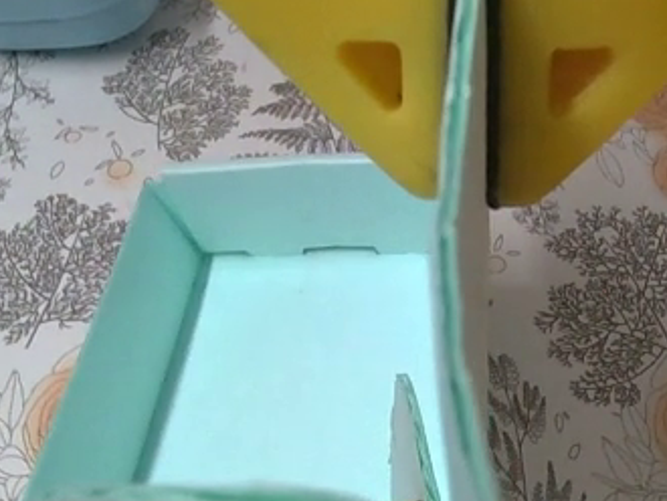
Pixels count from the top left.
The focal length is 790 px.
(1) Depth of the point at (391, 362) from the viewer? Reply in plain English.
Solution: The camera is separated from the point at (391, 362) by 24.4 cm.
(2) What's the spatial distance between the point at (148, 9) and the point at (391, 362)? Reply in plain English.
Solution: distance from the point at (148, 9) to the point at (391, 362) is roughly 18.4 cm
(3) I'd like the distance from the camera to the point at (655, 243). Reply in plain English.
Solution: The camera is separated from the point at (655, 243) by 28.0 cm.
(4) Less than 50 cm between the lens and the point at (393, 203)? Reply YES or NO.
Solution: YES
(5) What's the front-to-back distance from the point at (203, 243) to the point at (148, 9), relative to the camera? Reply in plain English.
Solution: The front-to-back separation from the point at (203, 243) back to the point at (148, 9) is 6.4 cm.
(6) If I'm looking through this camera, how far away is the point at (647, 356)? Reply in plain English.
Solution: The point at (647, 356) sits 25.4 cm from the camera.
